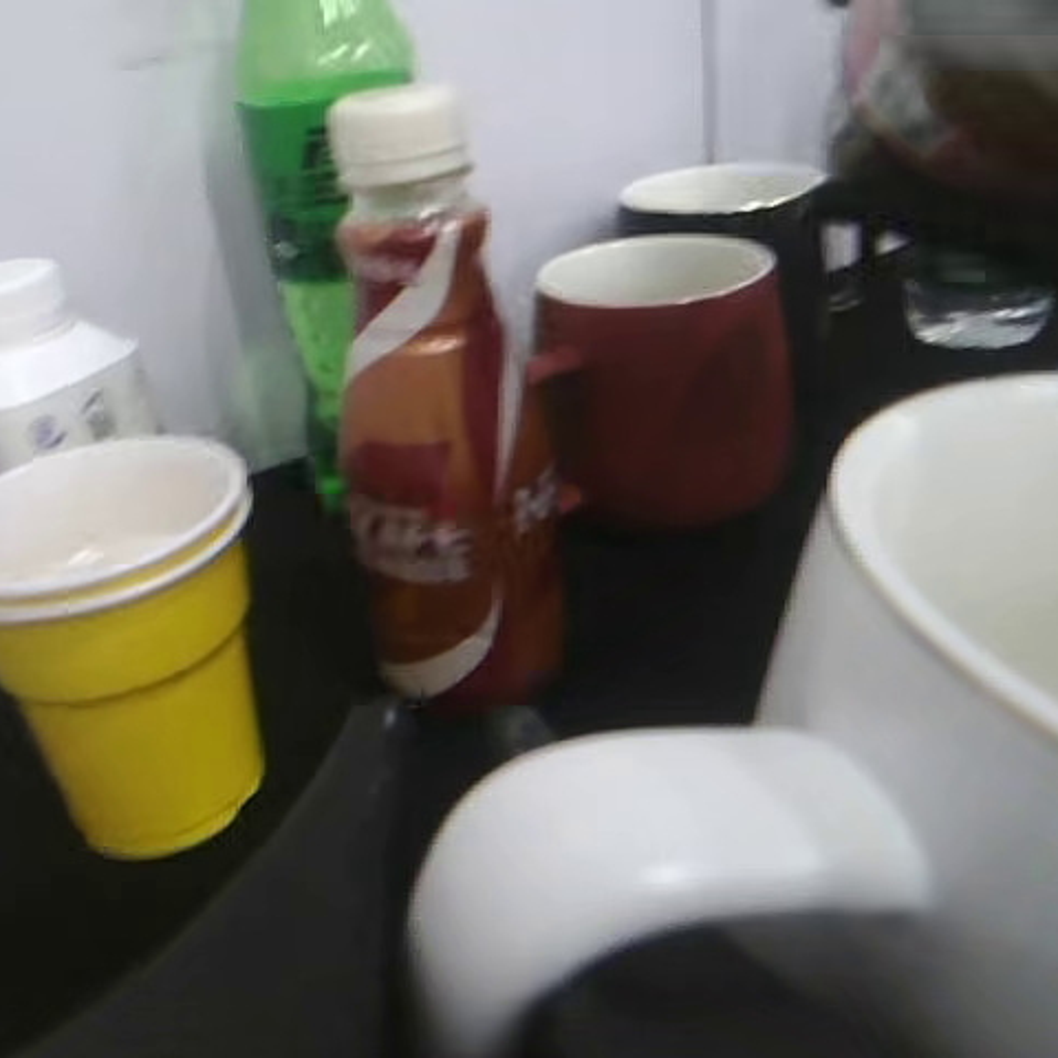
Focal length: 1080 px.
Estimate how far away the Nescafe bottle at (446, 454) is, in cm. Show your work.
True size ≈ 15.3 cm
Edges: (391, 90), (485, 707)
Apparent size = √((485 − 391)² + (707 − 90)²) = 624 px
Depth = focal length × true size ÷ apparent size = 1080 × 15.3 ÷ 624 = 26.5 cm
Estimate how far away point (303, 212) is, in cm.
35.5
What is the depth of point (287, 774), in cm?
27.2
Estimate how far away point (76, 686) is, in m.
0.228
